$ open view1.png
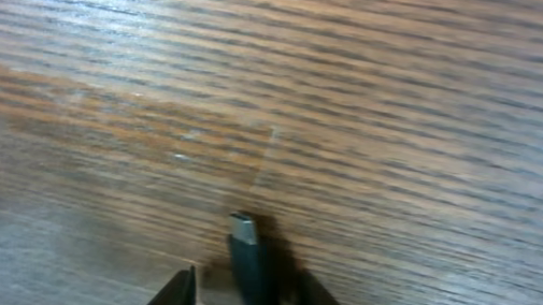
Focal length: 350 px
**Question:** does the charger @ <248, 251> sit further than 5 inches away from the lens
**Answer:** No

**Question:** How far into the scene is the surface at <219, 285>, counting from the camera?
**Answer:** 3.8 inches

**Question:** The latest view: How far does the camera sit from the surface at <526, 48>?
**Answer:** 2.9 inches

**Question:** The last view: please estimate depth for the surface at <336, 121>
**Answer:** 3.2 inches

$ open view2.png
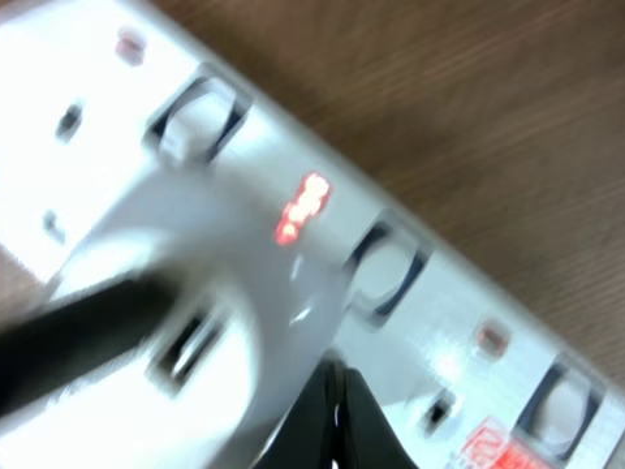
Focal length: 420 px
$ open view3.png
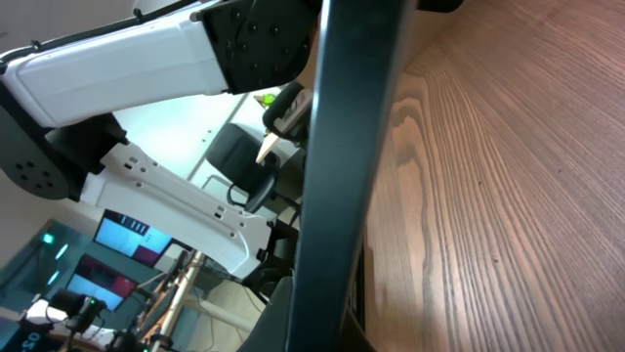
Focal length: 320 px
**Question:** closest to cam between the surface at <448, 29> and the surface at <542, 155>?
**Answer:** The surface at <542, 155>

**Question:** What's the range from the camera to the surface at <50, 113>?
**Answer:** 10.1 inches

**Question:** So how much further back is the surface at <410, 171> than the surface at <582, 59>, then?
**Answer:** 6.0 inches

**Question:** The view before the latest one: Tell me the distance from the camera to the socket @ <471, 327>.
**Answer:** 3.9 inches

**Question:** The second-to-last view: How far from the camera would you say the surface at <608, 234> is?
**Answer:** 4.4 inches

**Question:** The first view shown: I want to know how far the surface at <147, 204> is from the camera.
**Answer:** 3.6 inches

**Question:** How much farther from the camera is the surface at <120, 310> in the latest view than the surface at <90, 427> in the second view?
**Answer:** 73.4 inches

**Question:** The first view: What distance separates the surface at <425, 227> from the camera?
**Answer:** 3.4 inches

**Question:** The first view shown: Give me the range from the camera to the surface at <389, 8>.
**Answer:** 2.9 inches

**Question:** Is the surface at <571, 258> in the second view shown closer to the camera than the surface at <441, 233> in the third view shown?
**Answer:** Yes

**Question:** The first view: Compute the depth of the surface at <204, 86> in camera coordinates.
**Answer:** 3.2 inches

